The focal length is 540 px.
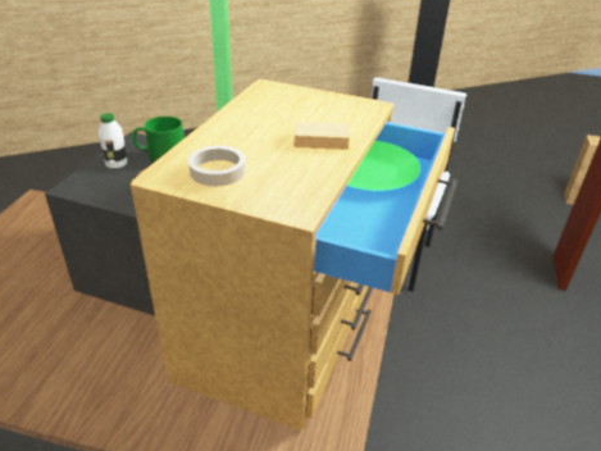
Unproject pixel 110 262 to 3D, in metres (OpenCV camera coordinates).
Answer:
(-0.439, 0.085, 1.257)

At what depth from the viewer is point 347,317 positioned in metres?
1.202

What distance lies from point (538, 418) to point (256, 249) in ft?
5.646

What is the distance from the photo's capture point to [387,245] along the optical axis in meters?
0.911

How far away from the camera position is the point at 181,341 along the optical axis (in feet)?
3.466

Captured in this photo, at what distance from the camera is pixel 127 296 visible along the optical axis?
4.298 feet

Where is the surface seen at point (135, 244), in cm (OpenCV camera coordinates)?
(-36.2, 4.1, 119.1)

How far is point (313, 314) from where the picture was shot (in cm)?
90.9

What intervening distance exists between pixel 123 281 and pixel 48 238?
410mm

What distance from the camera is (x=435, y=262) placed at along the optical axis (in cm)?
280.7

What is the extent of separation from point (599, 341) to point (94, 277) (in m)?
2.152

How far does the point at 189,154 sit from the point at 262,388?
46.4cm

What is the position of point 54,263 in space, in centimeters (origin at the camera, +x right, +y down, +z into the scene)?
(-66.2, 10.2, 146.1)

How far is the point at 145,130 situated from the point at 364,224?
0.617 meters

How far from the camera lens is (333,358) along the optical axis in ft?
3.762

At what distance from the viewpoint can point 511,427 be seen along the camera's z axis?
203.4 cm

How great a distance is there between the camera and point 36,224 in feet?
5.236

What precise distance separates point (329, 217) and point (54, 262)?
0.877m
